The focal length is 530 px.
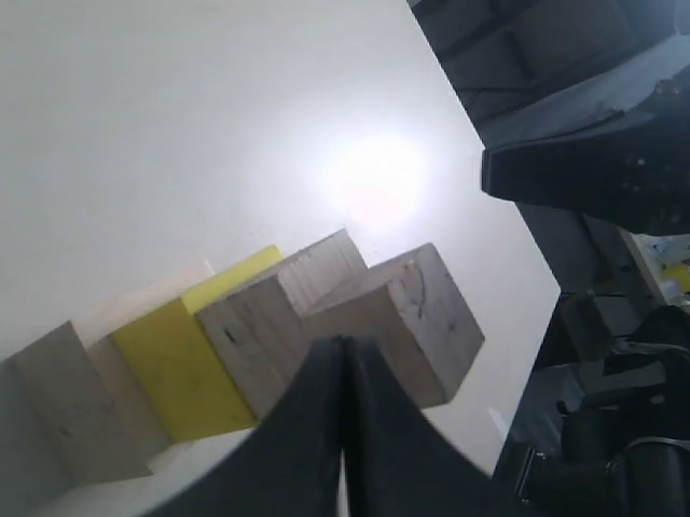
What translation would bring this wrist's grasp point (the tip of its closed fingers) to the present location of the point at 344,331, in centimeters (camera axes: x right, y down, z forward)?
(-0.1, -0.1, 4.9)

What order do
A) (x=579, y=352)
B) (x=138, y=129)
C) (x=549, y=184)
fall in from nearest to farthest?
1. (x=549, y=184)
2. (x=138, y=129)
3. (x=579, y=352)

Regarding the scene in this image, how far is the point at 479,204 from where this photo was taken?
30.82 inches

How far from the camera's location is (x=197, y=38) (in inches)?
18.43

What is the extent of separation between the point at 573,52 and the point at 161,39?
260.3 centimetres

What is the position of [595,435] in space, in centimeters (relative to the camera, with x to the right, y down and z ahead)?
(62.0, 49.4, 131.5)

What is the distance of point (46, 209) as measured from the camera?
1.051ft

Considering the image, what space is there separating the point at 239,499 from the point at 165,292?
0.23 metres

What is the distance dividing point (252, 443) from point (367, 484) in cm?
1.8

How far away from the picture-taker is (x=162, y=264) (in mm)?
363

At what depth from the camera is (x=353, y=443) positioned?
0.308 feet

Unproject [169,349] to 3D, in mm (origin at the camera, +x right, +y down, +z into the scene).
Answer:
(-73, 49, 225)

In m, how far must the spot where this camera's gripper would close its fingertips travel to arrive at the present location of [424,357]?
0.04

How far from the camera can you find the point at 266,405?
7.96 inches

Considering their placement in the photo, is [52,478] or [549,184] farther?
[52,478]

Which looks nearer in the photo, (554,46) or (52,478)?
(52,478)

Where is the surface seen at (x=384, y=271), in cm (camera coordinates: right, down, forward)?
(1.4, 1.3, 17.8)

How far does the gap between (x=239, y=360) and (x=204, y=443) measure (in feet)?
0.56

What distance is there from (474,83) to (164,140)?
104.73 inches

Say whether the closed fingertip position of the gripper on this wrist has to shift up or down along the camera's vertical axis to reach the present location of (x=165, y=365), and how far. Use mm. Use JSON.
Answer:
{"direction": "down", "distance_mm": 25}

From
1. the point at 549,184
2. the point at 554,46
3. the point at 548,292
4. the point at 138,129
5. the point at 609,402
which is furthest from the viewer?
the point at 554,46

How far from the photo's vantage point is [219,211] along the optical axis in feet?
1.36

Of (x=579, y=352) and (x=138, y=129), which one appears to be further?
(x=579, y=352)

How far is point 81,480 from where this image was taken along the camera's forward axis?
0.910ft

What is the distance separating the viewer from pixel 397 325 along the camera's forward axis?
157 mm

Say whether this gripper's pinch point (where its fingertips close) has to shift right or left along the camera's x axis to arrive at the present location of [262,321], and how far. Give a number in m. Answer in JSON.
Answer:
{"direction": "left", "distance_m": 0.031}

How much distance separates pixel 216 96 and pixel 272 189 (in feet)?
0.30
